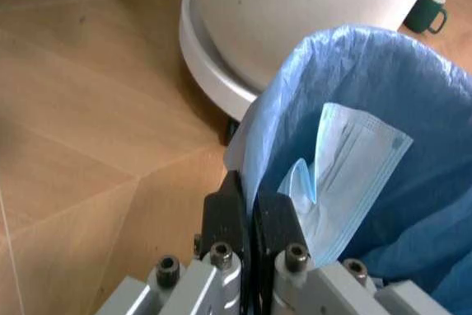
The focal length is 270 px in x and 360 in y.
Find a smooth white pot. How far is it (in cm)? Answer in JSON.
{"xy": [254, 25], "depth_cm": 38.3}
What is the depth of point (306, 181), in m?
0.20
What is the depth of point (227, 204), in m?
0.10
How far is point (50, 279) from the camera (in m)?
0.38
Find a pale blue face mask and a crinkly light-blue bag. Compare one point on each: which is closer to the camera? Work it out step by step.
Pale blue face mask: pixel (359, 150), depth ~ 19.7 cm
Crinkly light-blue bag: pixel (377, 72), depth ~ 16.9 cm
Depths: 16.9 < 19.7
Answer: crinkly light-blue bag
